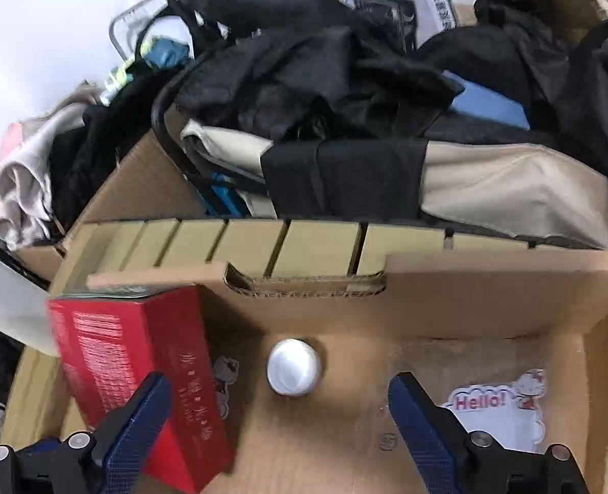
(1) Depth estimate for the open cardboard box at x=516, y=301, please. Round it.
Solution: 11 centimetres
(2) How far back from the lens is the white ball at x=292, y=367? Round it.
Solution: 16 centimetres
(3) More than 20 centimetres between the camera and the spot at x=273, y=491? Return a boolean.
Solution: false
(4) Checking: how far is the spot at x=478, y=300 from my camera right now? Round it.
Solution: 11 centimetres
